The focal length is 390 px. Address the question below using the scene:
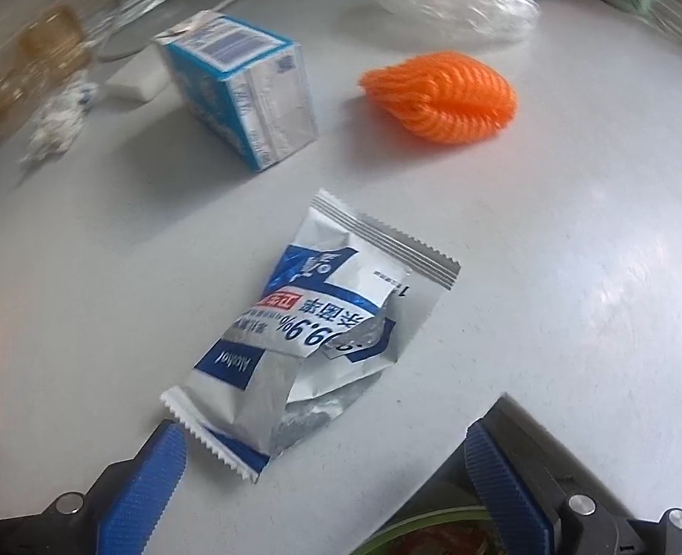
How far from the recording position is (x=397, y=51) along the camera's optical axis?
250 mm

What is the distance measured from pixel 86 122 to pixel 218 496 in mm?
326

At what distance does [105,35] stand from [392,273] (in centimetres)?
52.1

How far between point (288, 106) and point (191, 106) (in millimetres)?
84

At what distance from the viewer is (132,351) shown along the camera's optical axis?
0.164 m

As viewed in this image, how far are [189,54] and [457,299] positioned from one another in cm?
17.5

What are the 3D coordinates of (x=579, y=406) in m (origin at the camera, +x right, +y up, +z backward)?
(0.097, -0.049, -0.129)

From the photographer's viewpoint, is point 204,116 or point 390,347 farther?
point 204,116

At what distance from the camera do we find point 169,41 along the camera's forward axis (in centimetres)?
18.1

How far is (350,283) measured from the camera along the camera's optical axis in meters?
0.139

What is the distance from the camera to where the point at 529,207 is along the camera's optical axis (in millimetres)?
175

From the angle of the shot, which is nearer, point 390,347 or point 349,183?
point 390,347

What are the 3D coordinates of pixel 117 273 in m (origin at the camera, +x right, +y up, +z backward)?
(-0.121, 0.005, -0.187)

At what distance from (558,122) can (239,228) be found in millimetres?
199

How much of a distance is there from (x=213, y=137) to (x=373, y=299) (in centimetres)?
16.0

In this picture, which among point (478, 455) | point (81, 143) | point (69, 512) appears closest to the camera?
point (69, 512)

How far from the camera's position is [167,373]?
0.515 ft

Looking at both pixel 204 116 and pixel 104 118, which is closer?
pixel 204 116

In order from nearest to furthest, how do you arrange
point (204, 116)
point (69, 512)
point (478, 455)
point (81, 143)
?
1. point (69, 512)
2. point (478, 455)
3. point (204, 116)
4. point (81, 143)

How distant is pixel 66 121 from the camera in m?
0.251

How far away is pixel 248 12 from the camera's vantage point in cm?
32.5

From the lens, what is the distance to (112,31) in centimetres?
38.1

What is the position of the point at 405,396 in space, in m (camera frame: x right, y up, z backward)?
(0.025, -0.045, -0.141)
